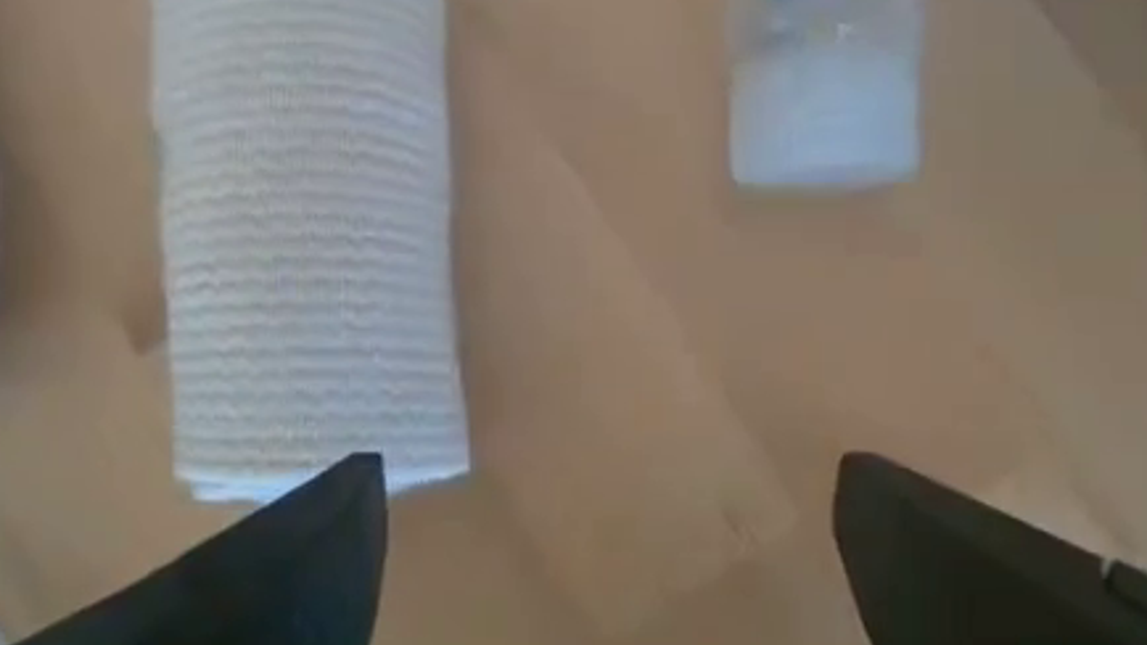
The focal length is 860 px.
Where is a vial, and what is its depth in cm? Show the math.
Pixel: (828, 40)
Endpoints: (730, 33), (923, 33)
Size in the image = 923 − 730 = 193 px
True size ≈ 3.5 cm
Distance from the camera = focal length × true size / size in the image = 860 × 3.5 / 193 = 15.6 cm
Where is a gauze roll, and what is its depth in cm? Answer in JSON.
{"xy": [299, 194], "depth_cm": 13.1}
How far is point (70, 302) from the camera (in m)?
0.179
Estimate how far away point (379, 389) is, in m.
0.133
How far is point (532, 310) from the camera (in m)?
0.174
